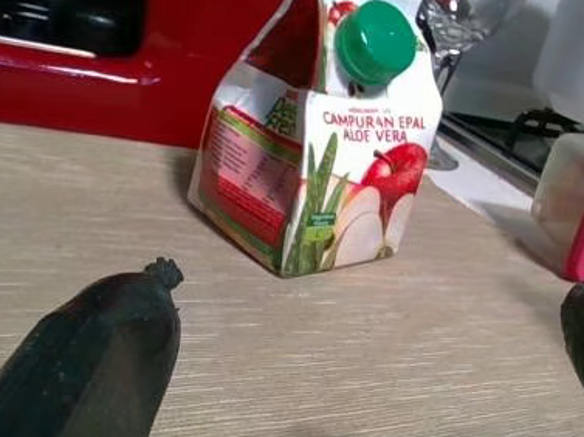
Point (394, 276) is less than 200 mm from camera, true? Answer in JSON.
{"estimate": false}
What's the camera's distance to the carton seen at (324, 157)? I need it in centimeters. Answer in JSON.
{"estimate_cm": 22.1}
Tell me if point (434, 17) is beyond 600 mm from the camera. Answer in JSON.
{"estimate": false}
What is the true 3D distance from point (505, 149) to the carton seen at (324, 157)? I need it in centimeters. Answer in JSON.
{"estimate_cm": 31.7}
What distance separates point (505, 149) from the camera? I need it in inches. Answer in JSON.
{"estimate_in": 19.4}
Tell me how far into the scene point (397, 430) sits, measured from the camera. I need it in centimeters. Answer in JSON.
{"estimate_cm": 16.6}
